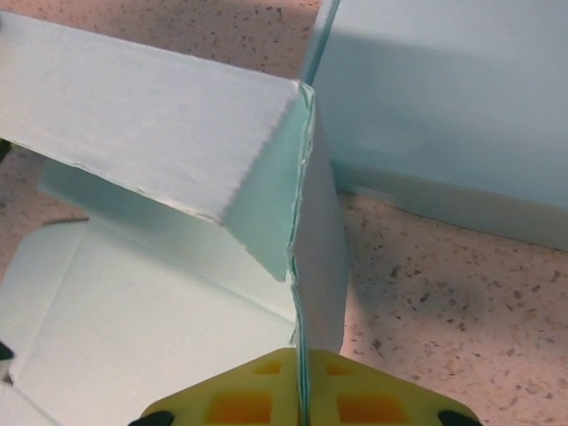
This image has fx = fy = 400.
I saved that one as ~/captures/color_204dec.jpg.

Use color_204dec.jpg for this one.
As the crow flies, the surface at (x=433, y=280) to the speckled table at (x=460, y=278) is 0.010 meters.
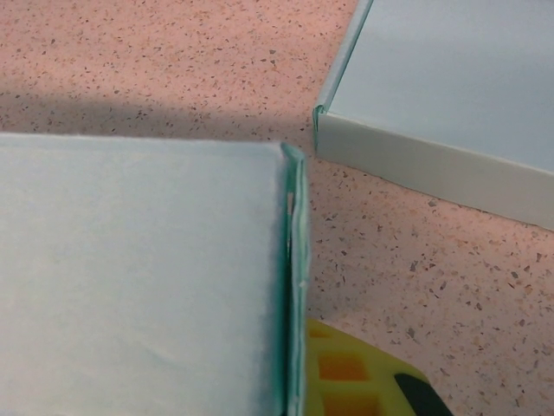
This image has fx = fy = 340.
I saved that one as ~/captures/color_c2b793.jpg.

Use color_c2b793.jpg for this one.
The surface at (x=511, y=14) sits 0.168 meters from the camera.
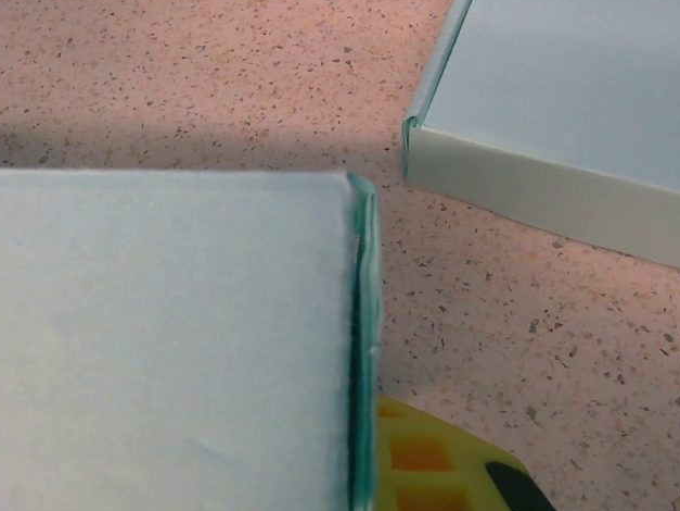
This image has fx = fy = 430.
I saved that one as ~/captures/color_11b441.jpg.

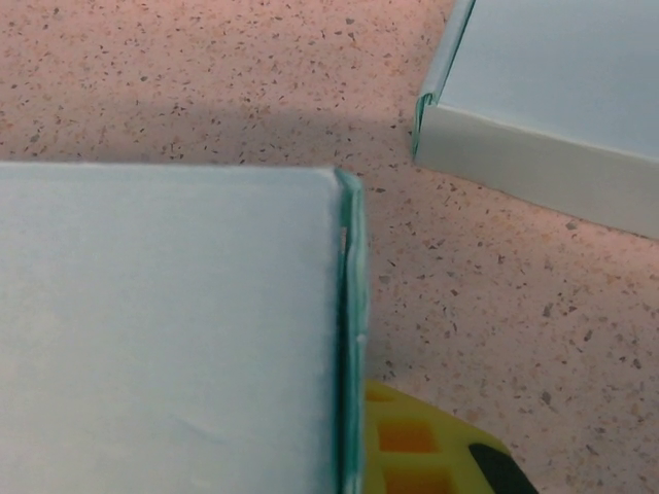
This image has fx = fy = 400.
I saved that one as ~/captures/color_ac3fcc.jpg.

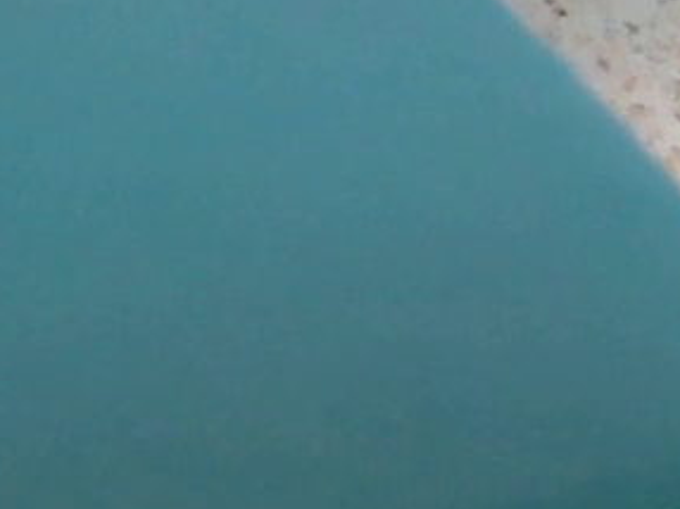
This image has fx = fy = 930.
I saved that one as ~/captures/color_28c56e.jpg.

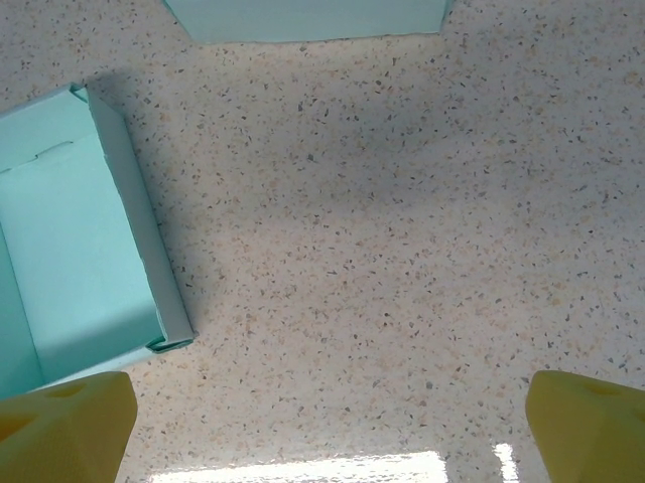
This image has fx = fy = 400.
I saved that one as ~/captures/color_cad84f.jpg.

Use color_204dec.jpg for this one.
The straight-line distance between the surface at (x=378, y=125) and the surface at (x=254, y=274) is 0.092 meters.
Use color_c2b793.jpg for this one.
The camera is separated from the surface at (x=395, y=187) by 0.186 meters.
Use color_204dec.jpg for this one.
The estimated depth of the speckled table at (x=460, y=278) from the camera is 0.161 meters.
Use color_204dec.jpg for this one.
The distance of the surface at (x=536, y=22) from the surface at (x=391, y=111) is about 0.055 meters.
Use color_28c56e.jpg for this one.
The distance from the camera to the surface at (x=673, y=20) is 0.137 meters.
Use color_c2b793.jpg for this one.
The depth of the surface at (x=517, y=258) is 0.166 meters.
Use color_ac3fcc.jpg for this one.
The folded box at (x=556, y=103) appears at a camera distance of 0.132 meters.
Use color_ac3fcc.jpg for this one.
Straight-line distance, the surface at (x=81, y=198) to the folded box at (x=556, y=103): 0.139 meters.
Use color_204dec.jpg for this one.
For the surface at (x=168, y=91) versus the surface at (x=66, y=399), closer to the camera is the surface at (x=168, y=91).
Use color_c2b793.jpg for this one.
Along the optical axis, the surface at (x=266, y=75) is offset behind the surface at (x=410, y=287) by 0.057 meters.
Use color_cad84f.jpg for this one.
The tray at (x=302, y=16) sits 0.216 meters from the camera.
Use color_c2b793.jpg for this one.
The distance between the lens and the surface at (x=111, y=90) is 0.231 meters.
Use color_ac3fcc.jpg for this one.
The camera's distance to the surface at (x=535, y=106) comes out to 0.132 meters.
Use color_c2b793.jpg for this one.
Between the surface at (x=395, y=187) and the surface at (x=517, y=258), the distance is 0.068 meters.
